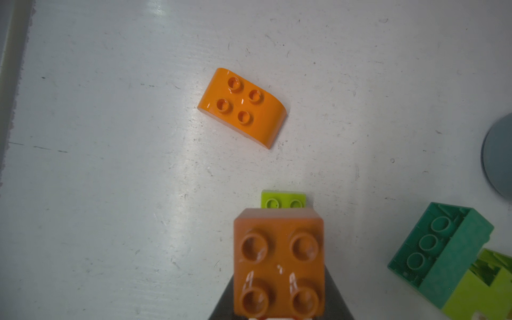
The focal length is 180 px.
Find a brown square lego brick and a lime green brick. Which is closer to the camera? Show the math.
Brown square lego brick: pixel (279, 266), depth: about 6.2 cm
Lime green brick: pixel (283, 201), depth: about 12.7 cm
Depths: 6.2 < 12.7
Closer to the camera: brown square lego brick
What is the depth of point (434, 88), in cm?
15.3
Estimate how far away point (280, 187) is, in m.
0.144
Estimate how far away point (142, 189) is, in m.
0.139
